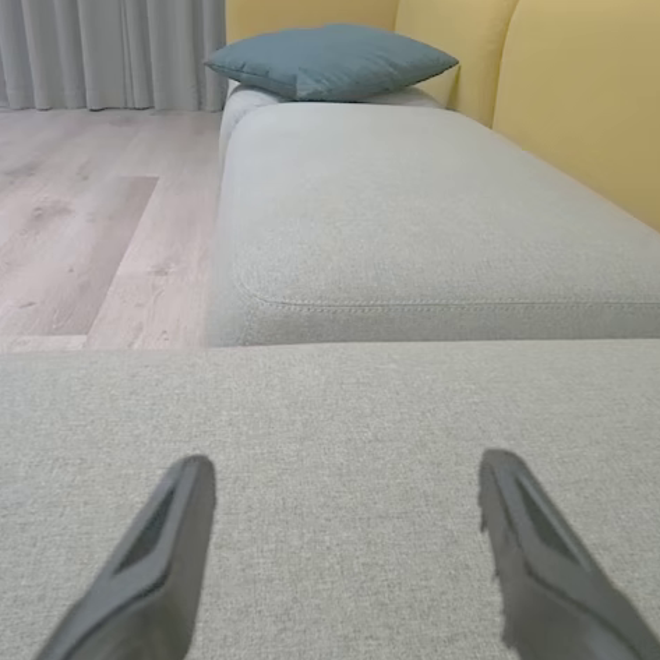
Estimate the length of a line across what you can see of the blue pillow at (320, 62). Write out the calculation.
Physical size ≈ 64.8 cm
Edge pixels: (205, 62), (456, 62)
Size in the image = 456 − 205 = 251 px
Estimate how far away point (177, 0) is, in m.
3.210
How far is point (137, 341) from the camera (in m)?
1.270
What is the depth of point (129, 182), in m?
2.220
